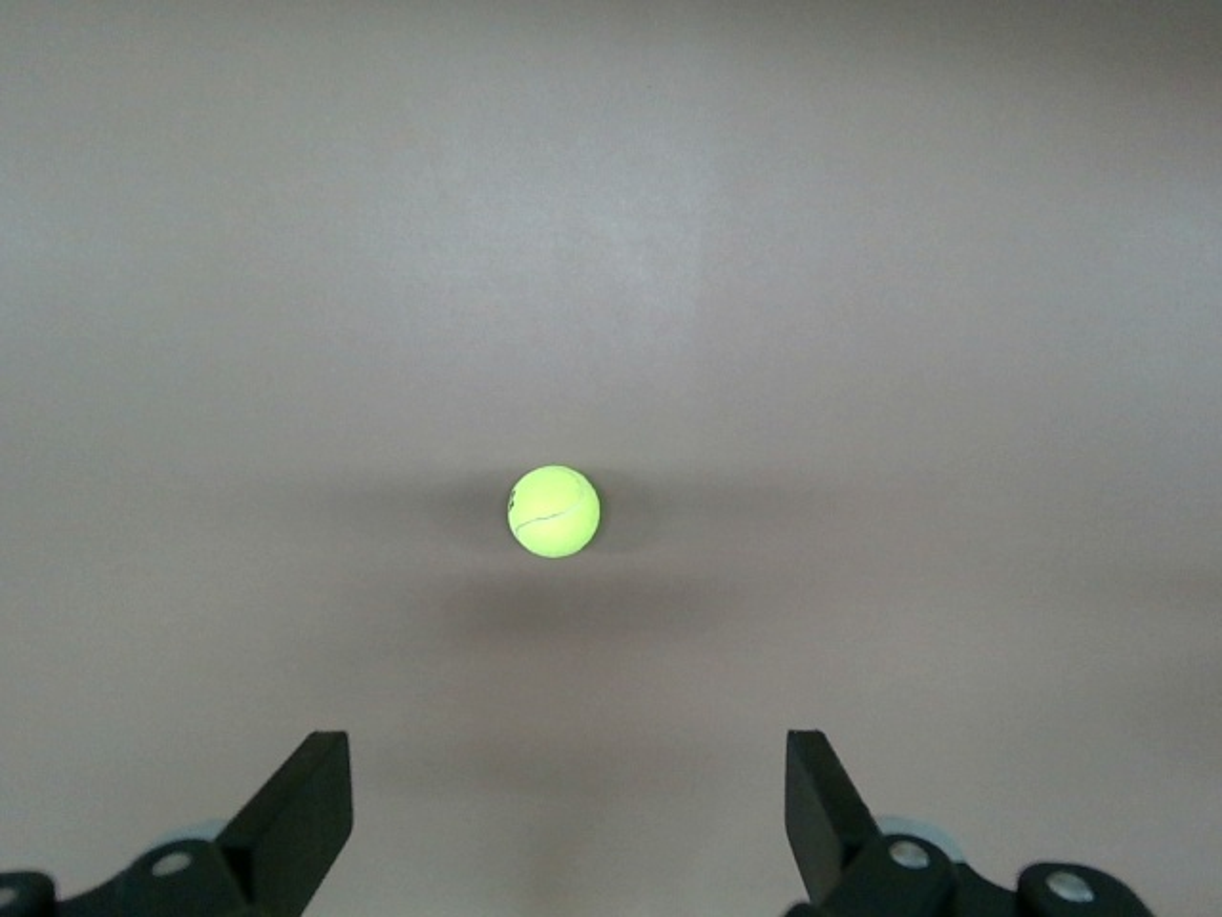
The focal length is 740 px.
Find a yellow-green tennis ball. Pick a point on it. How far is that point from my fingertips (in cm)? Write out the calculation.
Where the fingertips would meet: pixel (570, 746), depth ≈ 16.4 cm
Yellow-green tennis ball: pixel (554, 512), depth ≈ 49.9 cm
Forward = object depth - fingertip depth = 49.9 - 16.4 = 33.5 cm
Right of the fingertips ≈ -3.2 cm
Down from the fingertips ≈ -3.1 cm
Straight-line distance = sqrt(forward^2 + right^2 + down^2) = sqrt(33.5^2 + (-3.2)^2 + (-3.1)^2) = 33.8 cm
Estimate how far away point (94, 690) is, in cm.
56.5
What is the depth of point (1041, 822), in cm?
61.7
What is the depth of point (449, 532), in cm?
55.8
